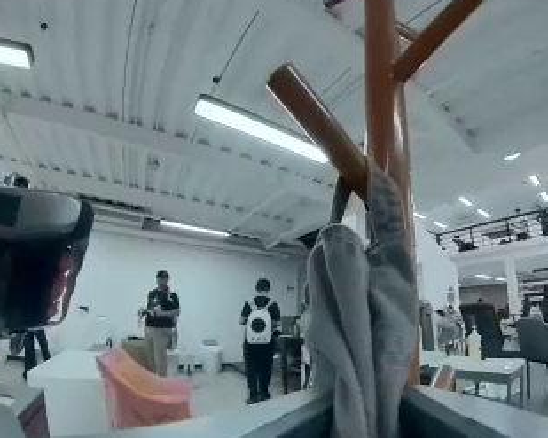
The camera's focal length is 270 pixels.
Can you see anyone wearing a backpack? Yes, a person in dark clothes is wearing a white backpack.
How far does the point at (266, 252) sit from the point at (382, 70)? ~5.32 m
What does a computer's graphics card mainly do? It mainly processes and renders images for display on a screen.
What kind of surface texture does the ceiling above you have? Ridged, corrugated panels
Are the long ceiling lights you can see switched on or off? Switched on
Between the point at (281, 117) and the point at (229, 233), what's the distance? ~3.09 m
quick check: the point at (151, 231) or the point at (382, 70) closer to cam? It's the point at (382, 70).
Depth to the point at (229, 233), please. 5.24 m or so.
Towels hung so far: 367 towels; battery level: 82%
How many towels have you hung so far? I have hung 367 towels so far.
